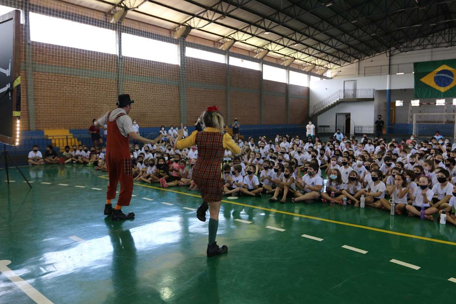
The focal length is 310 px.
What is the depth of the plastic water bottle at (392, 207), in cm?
680.1
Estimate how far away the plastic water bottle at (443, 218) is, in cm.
610.9
